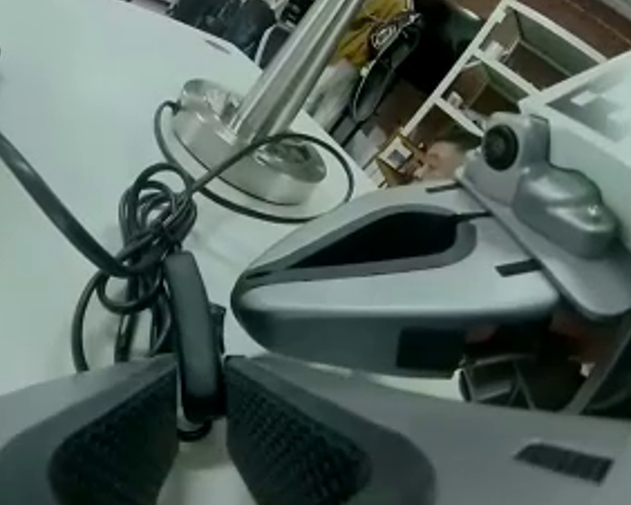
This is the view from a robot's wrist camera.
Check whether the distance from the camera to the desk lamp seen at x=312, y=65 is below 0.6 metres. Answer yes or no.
Yes
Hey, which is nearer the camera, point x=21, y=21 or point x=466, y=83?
Point x=21, y=21
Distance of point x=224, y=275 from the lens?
0.187 metres
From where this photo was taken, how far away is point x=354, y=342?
0.113 metres
